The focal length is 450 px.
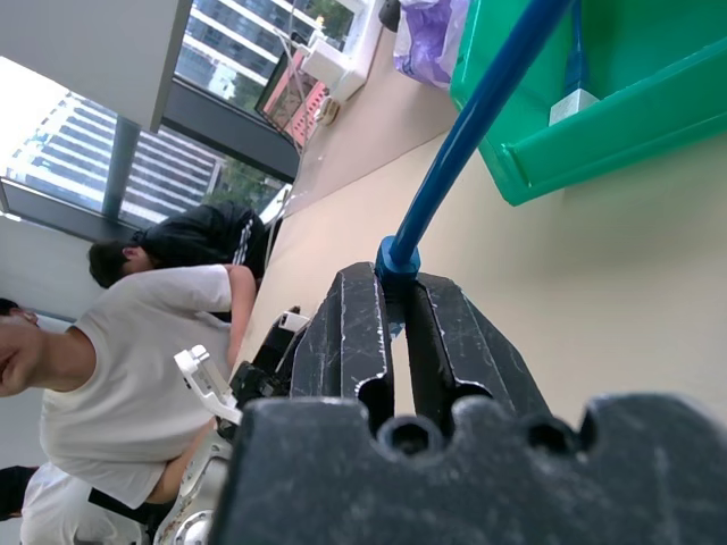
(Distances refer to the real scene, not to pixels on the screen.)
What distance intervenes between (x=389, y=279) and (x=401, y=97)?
45.4 cm

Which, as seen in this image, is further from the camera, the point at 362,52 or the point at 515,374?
the point at 362,52

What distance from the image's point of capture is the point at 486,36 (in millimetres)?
217

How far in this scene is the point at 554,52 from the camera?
0.24 m

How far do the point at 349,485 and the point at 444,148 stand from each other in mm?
55

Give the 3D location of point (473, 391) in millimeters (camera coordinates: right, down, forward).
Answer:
(16, 17, 62)

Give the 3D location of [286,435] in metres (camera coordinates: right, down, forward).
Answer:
(-0.007, 0.016, 0.045)

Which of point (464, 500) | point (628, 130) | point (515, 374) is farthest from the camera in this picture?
point (628, 130)

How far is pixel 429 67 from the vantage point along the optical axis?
320 millimetres

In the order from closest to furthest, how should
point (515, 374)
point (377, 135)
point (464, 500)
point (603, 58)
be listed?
point (464, 500)
point (515, 374)
point (603, 58)
point (377, 135)

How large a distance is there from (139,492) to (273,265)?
52.6cm

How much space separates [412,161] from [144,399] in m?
0.72

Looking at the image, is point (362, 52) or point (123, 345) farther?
point (123, 345)

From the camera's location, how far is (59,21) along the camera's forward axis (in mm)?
833

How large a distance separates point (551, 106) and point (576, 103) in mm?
18

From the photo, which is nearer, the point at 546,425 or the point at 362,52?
the point at 546,425

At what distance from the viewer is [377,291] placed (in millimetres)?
79

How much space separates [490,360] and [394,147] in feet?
1.38

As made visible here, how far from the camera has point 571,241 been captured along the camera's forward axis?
21.5 cm

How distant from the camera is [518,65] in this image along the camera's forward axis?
0.209 ft

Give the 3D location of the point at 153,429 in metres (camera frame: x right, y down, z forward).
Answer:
(-0.388, 0.302, 0.853)

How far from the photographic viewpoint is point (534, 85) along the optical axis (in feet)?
0.75

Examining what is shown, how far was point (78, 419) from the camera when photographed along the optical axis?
0.82m
